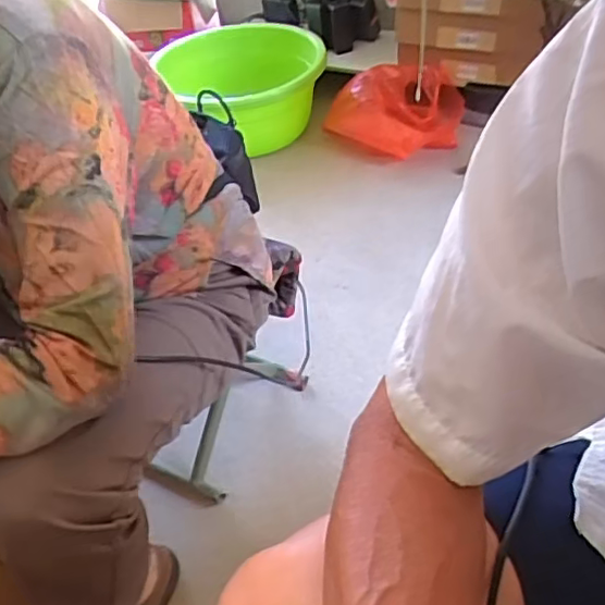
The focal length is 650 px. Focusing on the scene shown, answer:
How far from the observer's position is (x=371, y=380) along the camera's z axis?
1082mm

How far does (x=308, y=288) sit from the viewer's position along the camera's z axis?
1.279 metres

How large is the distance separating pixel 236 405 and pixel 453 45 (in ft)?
3.100

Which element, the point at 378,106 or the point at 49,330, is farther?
the point at 378,106

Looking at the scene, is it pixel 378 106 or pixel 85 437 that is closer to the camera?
pixel 85 437

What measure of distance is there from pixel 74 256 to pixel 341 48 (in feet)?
4.604

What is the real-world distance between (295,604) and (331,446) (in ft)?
2.216

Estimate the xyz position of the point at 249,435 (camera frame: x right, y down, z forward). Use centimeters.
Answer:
(-8.5, 21.4, 104.1)

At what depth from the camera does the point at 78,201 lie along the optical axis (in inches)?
18.63

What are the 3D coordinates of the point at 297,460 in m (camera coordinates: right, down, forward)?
(-0.008, 0.245, 1.005)

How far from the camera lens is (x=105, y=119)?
0.507 m

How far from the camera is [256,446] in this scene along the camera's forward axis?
1024 mm

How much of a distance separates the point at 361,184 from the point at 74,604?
1.066m

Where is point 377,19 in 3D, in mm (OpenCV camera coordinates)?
(192, -731, 1672)

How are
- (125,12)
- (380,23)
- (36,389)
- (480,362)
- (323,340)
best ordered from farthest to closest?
(125,12) > (380,23) > (323,340) > (36,389) > (480,362)

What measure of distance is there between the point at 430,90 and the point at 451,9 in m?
0.183

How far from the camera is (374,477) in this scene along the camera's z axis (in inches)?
13.59

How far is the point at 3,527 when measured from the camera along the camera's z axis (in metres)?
0.480

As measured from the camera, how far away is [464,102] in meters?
1.529

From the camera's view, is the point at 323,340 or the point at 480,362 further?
the point at 323,340

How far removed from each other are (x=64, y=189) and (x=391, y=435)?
294 millimetres

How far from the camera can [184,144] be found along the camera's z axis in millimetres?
676

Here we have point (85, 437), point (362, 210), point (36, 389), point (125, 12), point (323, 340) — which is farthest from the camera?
point (125, 12)
